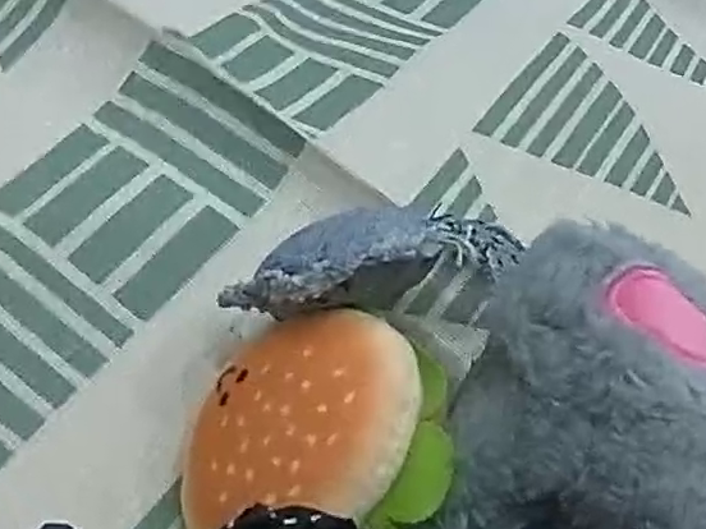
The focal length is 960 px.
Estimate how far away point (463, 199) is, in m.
0.265
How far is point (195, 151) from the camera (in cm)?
25.7
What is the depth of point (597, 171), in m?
0.290
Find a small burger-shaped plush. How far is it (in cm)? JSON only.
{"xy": [328, 412], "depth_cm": 17.6}
